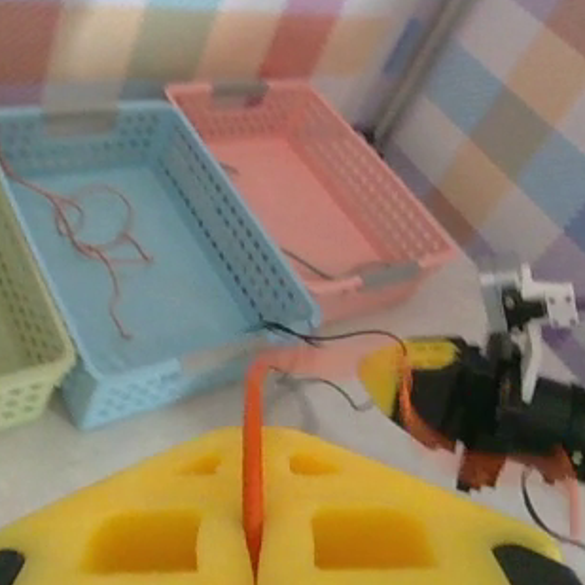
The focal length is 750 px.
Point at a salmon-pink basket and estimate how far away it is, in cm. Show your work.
Location: (362, 241)
Endpoints: (250, 82), (401, 300)
Apparent size = sqrt((401 - 250)^2 + (300 - 82)^2) = 265 px
True size ≈ 29.9 cm
Depth = focal length * true size / apparent size = 750 * 29.9 / 265 = 84.6 cm
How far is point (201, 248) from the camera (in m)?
0.734
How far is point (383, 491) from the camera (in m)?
0.073
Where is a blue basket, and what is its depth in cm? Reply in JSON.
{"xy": [194, 307], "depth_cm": 67.9}
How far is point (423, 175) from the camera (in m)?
1.047
